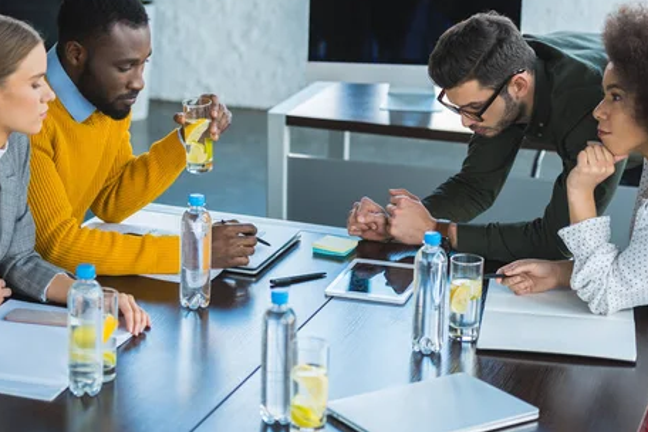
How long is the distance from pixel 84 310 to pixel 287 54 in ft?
16.3

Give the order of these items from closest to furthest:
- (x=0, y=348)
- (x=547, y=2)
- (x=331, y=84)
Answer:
1. (x=0, y=348)
2. (x=331, y=84)
3. (x=547, y=2)

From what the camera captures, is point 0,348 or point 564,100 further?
point 564,100

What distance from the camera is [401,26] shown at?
12.3 ft

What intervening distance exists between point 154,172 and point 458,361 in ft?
3.24

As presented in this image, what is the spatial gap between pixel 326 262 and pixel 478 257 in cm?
41

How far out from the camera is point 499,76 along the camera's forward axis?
2.53m

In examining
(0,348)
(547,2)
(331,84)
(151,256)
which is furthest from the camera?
(547,2)

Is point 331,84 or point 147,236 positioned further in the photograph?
point 331,84

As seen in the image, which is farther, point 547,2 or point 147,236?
point 547,2

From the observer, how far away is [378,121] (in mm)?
3559

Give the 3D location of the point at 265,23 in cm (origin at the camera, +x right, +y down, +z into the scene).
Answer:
(-32, -103, 659)

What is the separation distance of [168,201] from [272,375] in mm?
3429

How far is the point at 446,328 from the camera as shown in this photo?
200 centimetres

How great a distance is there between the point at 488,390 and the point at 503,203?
2003 mm

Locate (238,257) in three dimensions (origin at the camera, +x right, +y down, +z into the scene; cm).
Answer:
(-16, 8, 227)

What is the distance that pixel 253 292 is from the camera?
2199 mm

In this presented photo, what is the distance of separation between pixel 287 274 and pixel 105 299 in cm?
52

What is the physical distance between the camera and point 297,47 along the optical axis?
258 inches

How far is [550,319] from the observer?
209cm

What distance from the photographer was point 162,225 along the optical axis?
259cm

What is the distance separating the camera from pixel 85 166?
2522mm

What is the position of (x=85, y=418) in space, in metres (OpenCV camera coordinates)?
(-0.32, 0.27, 1.66)
